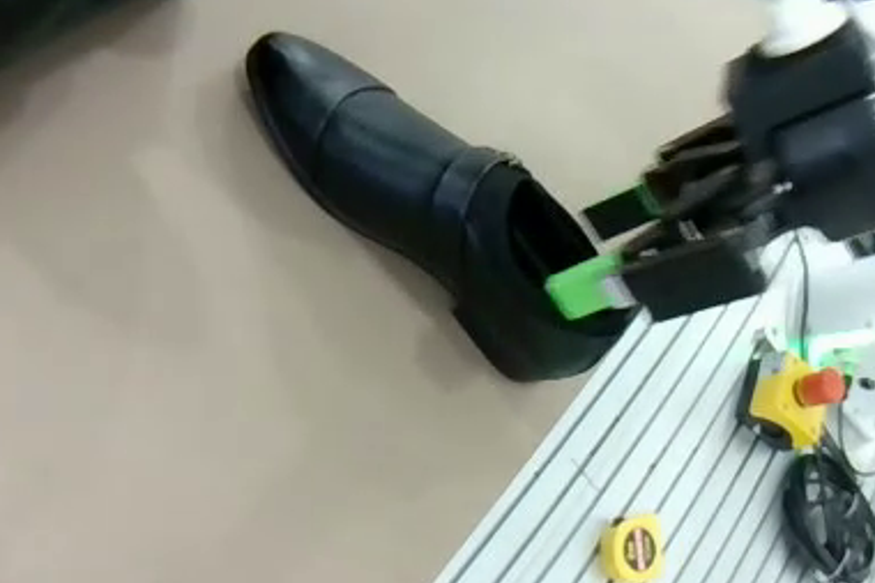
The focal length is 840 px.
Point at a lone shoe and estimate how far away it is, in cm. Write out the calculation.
Position in the image: (420, 203)
Edges: (260, 38), (604, 354)
Size in the image = sqrt((604 - 260)^2 + (354 - 38)^2) = 467 px
Physical size: about 27.2 cm
Distance = focal length * physical size / size in the image = 840 * 27.2 / 467 = 48.9 cm
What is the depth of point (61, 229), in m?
0.41
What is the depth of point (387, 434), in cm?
48.1
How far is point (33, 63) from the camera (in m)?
0.42
